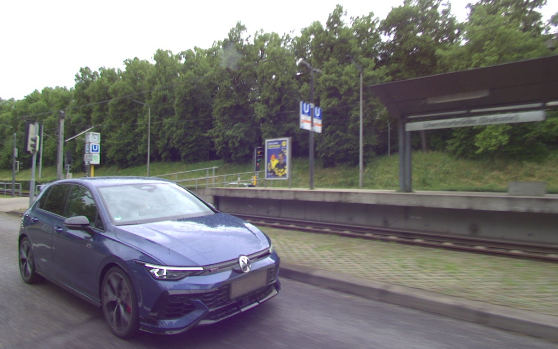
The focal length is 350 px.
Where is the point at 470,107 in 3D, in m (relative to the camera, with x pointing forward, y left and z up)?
(11.60, -6.05, 2.07)

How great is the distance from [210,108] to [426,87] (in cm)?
3820

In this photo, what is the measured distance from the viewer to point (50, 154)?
61085mm

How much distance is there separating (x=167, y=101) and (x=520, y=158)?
4123 centimetres

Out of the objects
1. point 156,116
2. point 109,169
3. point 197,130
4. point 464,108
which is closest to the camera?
point 464,108

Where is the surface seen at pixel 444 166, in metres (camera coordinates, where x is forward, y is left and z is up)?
(29.81, -13.44, 0.64)

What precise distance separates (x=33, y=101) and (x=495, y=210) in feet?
291

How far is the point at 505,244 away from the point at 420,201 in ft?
7.44

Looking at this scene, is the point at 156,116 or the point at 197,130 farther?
the point at 156,116

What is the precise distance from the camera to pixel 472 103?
11.4 metres

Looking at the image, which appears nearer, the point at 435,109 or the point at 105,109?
the point at 435,109

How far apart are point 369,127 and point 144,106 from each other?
1241 inches

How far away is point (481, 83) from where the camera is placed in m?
10.2

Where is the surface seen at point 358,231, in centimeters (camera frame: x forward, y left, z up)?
(1029, -225, -158)

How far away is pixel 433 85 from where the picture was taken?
1059cm

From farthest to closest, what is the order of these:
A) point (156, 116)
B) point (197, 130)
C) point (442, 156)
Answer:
point (156, 116), point (197, 130), point (442, 156)

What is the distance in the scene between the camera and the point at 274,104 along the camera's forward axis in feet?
127

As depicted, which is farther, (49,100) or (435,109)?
(49,100)

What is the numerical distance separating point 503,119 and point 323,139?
940 inches

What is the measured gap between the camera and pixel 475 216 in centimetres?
976

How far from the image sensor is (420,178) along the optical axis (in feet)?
95.4

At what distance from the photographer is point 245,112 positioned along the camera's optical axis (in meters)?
42.6

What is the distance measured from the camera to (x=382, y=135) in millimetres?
43205
